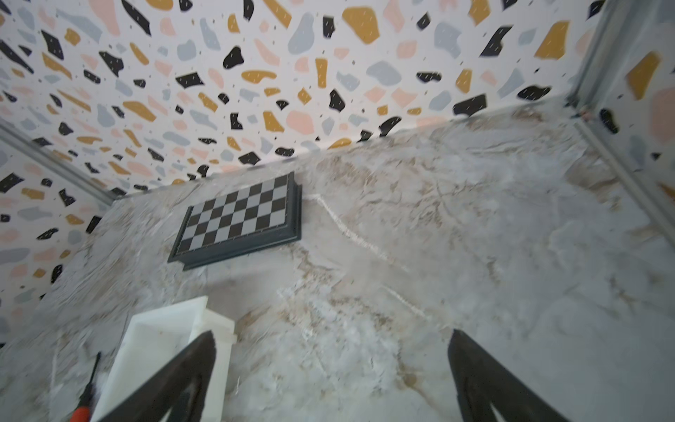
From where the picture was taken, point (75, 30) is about 410 mm away.
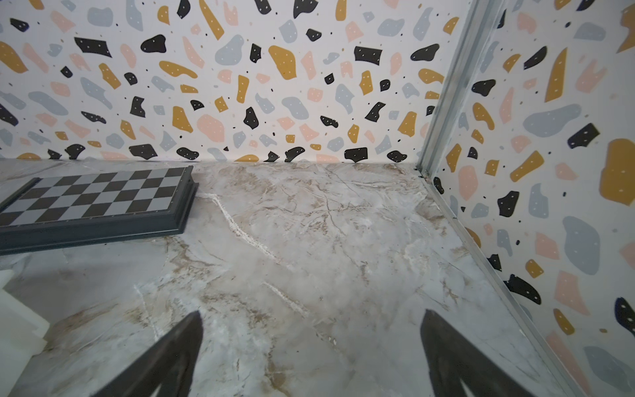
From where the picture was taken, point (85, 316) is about 246 mm away.
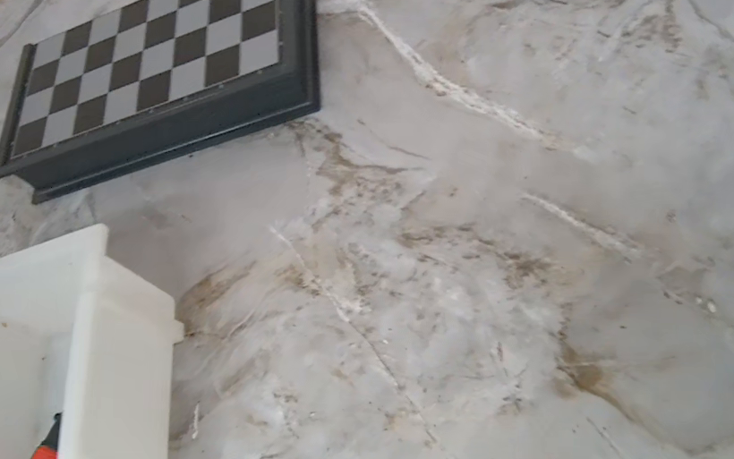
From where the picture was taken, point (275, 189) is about 396 mm away.
